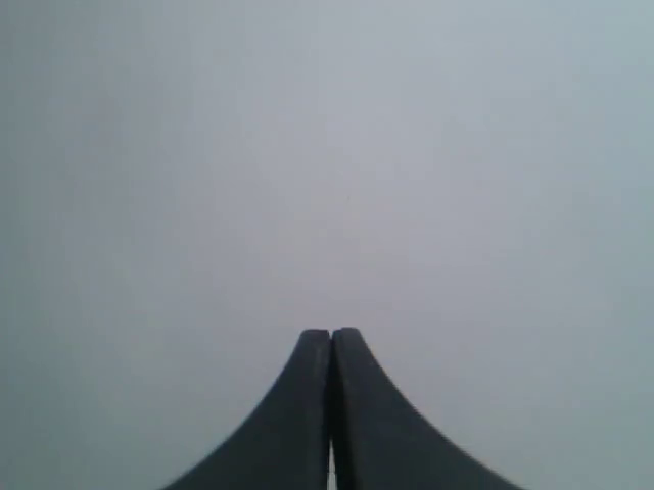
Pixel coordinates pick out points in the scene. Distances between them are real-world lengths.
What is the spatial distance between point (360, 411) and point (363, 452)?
0.011 meters

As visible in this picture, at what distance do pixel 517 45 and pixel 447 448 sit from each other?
1.527 ft

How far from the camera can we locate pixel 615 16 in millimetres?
452

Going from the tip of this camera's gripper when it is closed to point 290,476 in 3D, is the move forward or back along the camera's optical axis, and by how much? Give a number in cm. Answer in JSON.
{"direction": "back", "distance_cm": 5.7}

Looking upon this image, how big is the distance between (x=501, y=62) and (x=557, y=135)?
0.084m

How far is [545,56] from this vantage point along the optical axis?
460 mm

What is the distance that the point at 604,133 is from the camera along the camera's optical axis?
45.8 centimetres

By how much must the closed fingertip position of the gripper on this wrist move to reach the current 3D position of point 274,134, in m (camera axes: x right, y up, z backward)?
(-0.051, 0.123, -0.366)

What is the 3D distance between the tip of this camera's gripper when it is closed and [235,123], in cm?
40.3

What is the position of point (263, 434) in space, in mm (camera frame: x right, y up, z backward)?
(-9, -31, -75)

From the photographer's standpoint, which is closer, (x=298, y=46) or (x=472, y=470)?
(x=472, y=470)

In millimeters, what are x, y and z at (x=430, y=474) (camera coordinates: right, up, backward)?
(13, -31, -63)

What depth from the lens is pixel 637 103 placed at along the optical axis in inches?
17.88

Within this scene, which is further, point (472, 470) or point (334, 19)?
point (334, 19)

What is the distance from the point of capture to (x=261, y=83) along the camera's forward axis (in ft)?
1.590

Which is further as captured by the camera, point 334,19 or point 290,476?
point 334,19

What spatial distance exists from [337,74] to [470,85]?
0.405 feet

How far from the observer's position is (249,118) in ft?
1.600

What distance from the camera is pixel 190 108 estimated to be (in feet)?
1.615

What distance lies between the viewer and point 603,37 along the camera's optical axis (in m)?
0.454

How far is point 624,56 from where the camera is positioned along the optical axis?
0.453 metres

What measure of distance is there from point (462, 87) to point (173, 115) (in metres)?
0.277

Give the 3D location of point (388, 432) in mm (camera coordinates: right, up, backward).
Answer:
(9, -30, -75)

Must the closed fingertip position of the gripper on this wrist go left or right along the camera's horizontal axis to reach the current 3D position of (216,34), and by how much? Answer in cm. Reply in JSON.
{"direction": "left", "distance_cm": 10.6}
